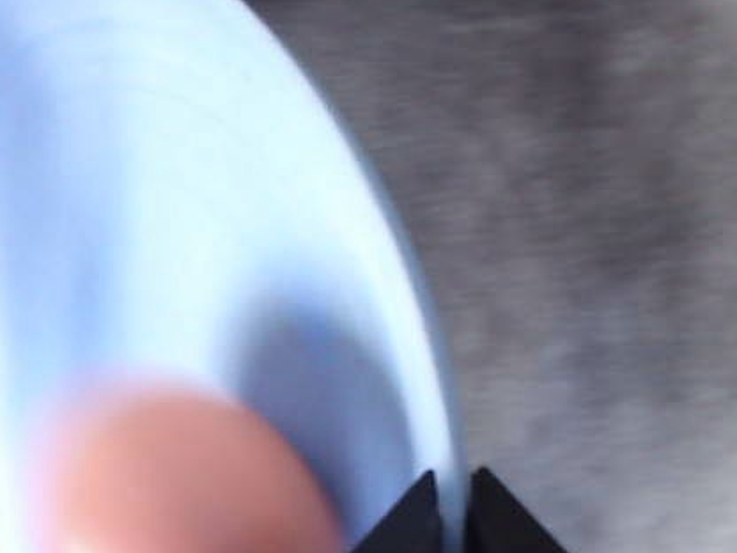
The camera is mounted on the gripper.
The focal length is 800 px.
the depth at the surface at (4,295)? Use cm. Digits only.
20.3
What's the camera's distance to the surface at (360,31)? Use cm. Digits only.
21.8
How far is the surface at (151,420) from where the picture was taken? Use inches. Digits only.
6.5
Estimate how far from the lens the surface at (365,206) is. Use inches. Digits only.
4.0
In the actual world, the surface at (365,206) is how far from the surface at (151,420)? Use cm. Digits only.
8.4
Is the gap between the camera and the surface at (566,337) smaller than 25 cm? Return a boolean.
true
